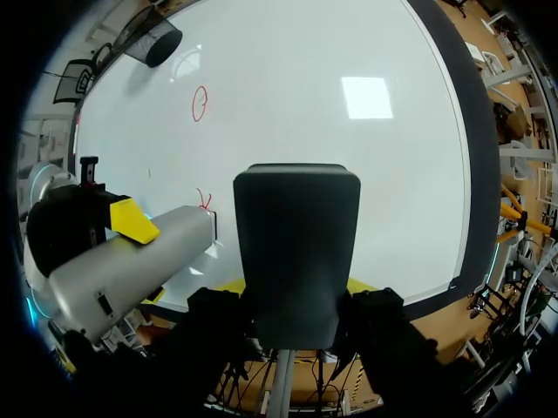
Along the camera's viewing axis, the red circle at column 199, row 103 is 0.179 metres out.
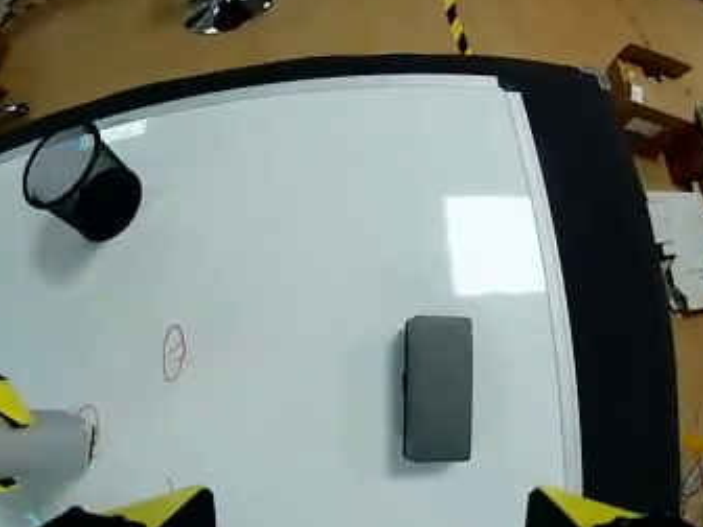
Along the camera's viewing axis, the eraser at column 438, row 383 is 0.311 metres out.
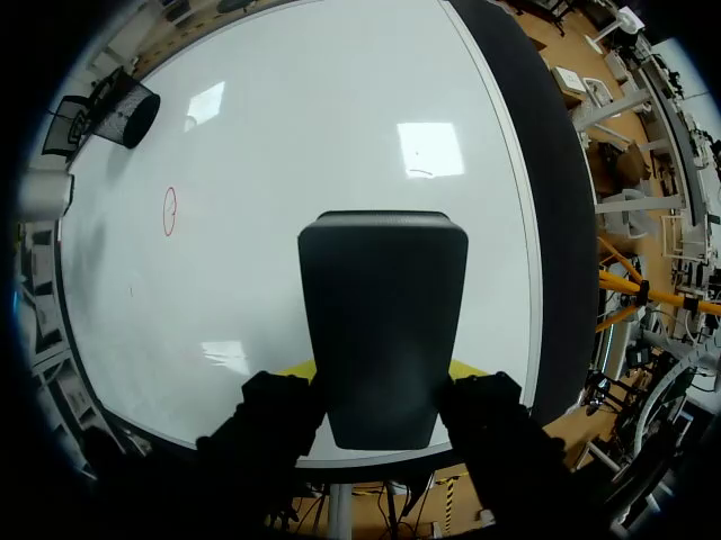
Along the camera's viewing axis, the eraser at column 383, row 326 is 0.074 metres out.
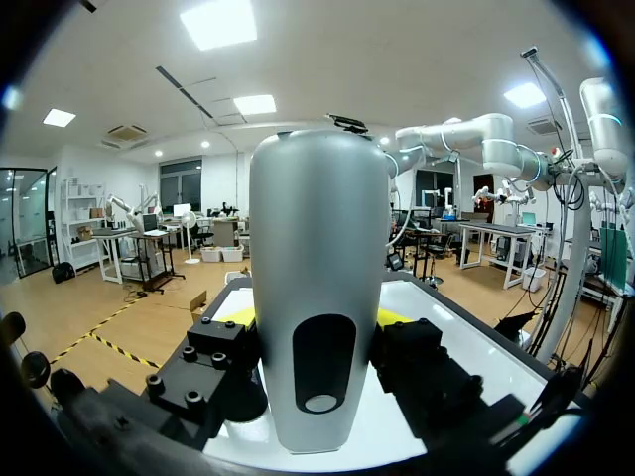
Along the camera's viewing axis, the spot at pixel column 295, row 80 is 2.185 metres out.
